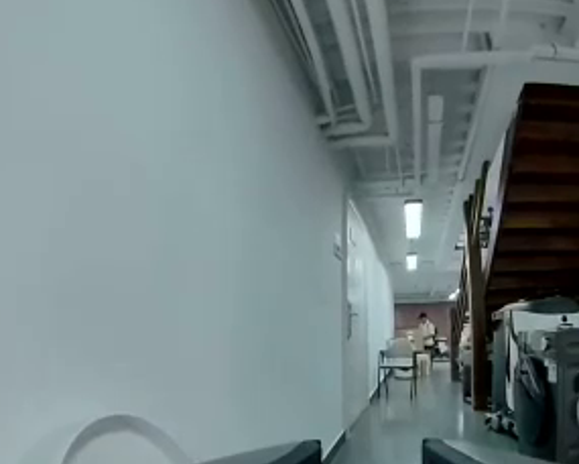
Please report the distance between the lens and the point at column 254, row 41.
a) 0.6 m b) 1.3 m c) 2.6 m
b)
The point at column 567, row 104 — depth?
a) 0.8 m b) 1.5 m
b)
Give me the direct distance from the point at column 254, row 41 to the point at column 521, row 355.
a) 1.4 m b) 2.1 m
b)
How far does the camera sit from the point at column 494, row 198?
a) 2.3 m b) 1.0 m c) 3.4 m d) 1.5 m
a)
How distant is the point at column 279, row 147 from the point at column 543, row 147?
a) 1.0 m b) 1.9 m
b)
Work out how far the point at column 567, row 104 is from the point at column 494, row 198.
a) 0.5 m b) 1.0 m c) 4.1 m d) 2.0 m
b)
